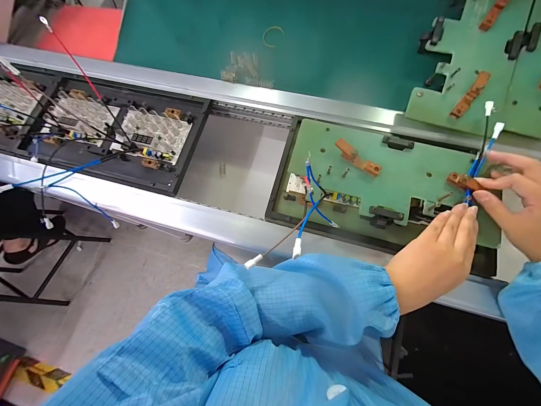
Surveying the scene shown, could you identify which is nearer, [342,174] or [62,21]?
[342,174]

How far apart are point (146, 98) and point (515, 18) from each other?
0.648 m

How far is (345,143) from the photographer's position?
1.152 ft

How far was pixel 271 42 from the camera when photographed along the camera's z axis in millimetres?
466

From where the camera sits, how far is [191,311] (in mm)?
245

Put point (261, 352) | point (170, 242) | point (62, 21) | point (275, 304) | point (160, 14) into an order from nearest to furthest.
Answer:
point (261, 352) < point (275, 304) < point (160, 14) < point (62, 21) < point (170, 242)

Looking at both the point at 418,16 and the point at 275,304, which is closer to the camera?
the point at 275,304

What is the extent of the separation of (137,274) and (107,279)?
132 millimetres

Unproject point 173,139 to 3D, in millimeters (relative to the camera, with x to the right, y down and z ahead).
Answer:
(-180, -118, 443)

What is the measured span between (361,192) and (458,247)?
0.426ft

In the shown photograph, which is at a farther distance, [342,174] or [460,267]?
[342,174]

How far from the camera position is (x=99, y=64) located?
1.599 ft

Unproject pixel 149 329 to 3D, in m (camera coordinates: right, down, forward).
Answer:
(-0.104, 0.108, 0.203)

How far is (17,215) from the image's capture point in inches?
31.37

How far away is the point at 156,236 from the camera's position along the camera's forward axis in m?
1.150

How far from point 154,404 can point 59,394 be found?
0.063m

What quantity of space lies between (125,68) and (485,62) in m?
0.646

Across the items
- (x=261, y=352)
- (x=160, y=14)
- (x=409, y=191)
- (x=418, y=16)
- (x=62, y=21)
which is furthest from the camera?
(x=62, y=21)

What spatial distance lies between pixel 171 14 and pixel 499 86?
61.8 cm

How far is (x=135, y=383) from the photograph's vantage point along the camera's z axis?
7.02 inches

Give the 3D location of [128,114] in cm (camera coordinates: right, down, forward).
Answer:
(-27.4, -17.0, 45.7)

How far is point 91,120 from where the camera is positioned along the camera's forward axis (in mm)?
458

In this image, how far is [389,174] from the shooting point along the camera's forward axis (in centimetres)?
35.4
